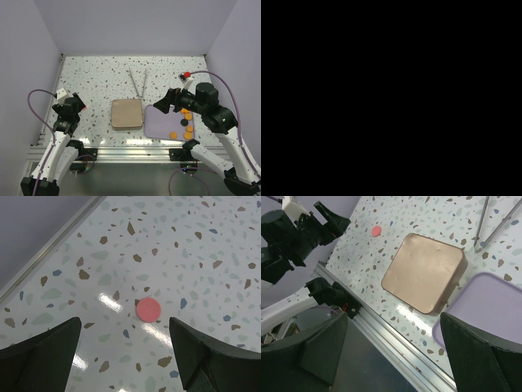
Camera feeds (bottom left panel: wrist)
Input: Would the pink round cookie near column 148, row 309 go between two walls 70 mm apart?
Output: Yes
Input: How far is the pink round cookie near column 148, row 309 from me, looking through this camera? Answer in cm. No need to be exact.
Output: 28 cm from the camera.
